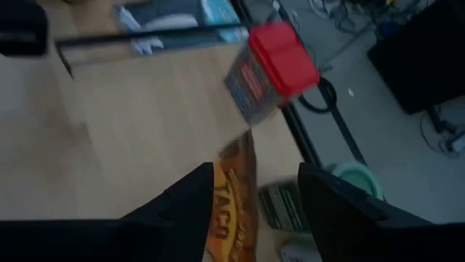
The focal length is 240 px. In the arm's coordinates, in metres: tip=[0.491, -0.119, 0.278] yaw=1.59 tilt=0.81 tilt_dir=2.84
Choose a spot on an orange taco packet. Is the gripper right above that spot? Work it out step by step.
Orange taco packet: at (231, 204)
Going straight down, the gripper lands at: (249, 176)
Error right in the image ≈ -0.003 m
Error up in the image ≈ -0.011 m
Image right, in the arm's axes = (cos(yaw), sin(yaw)) = (cos(1.59), sin(1.59)) = (-0.019, 1.000)
Image up, in the arm's axes = (-sin(yaw), cos(yaw)) = (-1.000, -0.019)
Move = error right × image right + error up × image up = -0.003 × (-0.019, 1.000) + (-0.011) × (-1.000, -0.019) = (0.011, -0.003) m
New position = tip + move = (0.491, -0.119) + (0.011, -0.003) = (0.502, -0.122) m
Length of the move = √(0.011² + (-0.003)²) = 0.011 m
Lined up (within 0.02 m)? 0.011 < 0.02, so yes
